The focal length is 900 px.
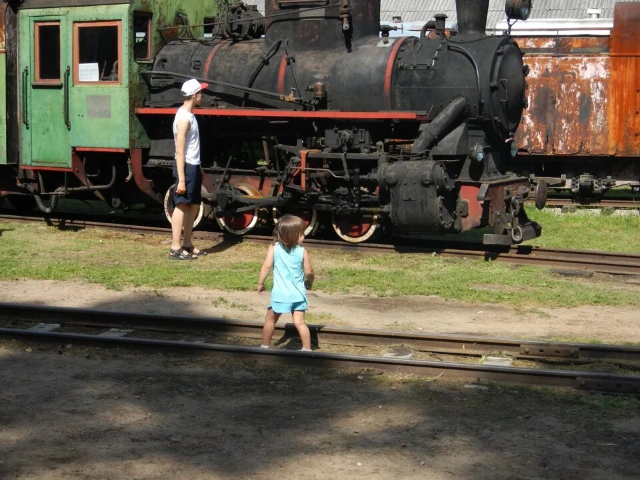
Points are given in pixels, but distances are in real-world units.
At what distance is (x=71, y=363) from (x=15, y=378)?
0.43 meters

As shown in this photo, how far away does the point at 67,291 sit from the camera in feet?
27.9

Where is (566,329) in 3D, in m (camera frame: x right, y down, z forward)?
(1.97, 0.72, 7.19)

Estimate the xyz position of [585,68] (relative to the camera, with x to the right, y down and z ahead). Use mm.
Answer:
(4484, -2897, 15172)

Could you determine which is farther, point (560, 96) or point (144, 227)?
point (560, 96)

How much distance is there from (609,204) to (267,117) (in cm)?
704

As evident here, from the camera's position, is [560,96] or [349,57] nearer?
[349,57]

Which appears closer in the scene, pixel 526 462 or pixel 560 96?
pixel 526 462

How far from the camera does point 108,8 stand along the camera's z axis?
36.5 ft

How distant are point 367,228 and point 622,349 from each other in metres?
4.89

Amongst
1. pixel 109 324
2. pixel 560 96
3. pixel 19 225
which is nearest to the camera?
pixel 109 324

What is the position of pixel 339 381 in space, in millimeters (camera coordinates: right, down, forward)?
(124, 923, 5883)

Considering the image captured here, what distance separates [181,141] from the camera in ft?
32.6

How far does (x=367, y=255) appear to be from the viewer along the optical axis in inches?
408

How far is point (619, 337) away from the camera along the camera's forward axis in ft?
22.9

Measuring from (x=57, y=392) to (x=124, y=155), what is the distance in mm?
6520

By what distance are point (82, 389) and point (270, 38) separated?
251 inches

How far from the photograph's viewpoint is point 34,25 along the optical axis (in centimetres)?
1167

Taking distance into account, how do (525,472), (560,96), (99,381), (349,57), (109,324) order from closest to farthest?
(525,472) < (99,381) < (109,324) < (349,57) < (560,96)

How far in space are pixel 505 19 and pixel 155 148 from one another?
14406 millimetres

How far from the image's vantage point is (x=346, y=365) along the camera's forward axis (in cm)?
607

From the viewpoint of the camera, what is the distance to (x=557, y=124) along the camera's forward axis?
50.7 ft

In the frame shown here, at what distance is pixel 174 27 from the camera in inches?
469
